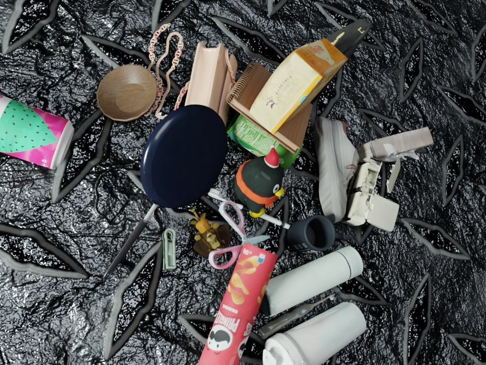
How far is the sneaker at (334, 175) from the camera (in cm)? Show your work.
Edge pixels: (332, 119), (340, 221)
True size across the line of sight ≈ 22.0 cm
Apparent size = √((340 - 332)² + (221 - 119)²) = 102 px
Focal length ≈ 480 px
Depth = focal length · true size / apparent size = 480 · 22.0 / 102 = 103.5 cm
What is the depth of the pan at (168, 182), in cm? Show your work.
Edge pixels: (212, 109), (105, 275)
True size across the line of sight ≈ 35.2 cm
Apparent size = √((212 - 105)² + (275 - 109)²) = 197 px
Depth = focal length · true size / apparent size = 480 · 35.2 / 197 = 85.8 cm
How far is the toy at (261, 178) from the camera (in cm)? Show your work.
Edge pixels: (238, 199), (282, 168)
True size across the line of sight ≈ 10.5 cm
Apparent size = √((282 - 238)² + (199 - 168)²) = 54 px
Depth = focal length · true size / apparent size = 480 · 10.5 / 54 = 93.3 cm
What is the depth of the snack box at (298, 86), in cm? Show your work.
Edge pixels: (330, 41), (259, 124)
True size across the line of sight ≈ 20.7 cm
Apparent size = √((330 - 259)² + (124 - 41)²) = 109 px
Depth = focal length · true size / apparent size = 480 · 20.7 / 109 = 91.2 cm
